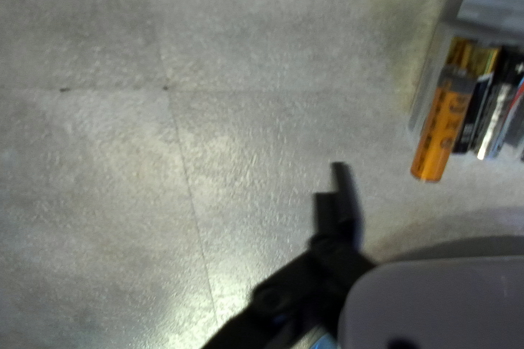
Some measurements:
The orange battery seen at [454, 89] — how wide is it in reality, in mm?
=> ~14mm.
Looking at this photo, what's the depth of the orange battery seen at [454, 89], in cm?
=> ~15.0cm.
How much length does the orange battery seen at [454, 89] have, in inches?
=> ~1.9in.
